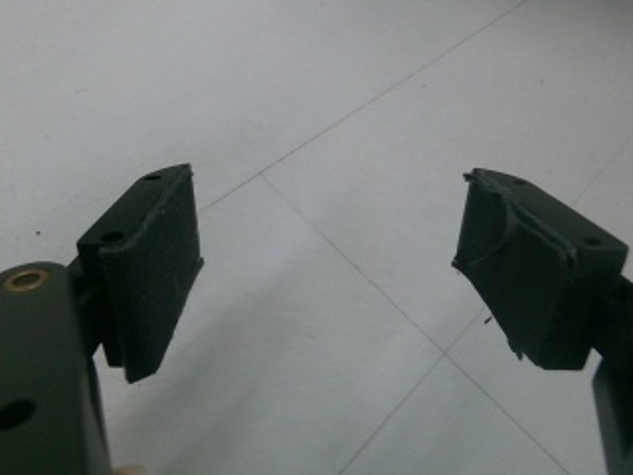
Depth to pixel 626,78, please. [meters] 0.231
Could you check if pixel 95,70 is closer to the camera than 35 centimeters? yes
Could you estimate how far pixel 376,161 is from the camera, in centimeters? 17.9
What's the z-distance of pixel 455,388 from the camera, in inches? 5.4
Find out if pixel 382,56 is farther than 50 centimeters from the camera no
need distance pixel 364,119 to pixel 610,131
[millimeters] 120
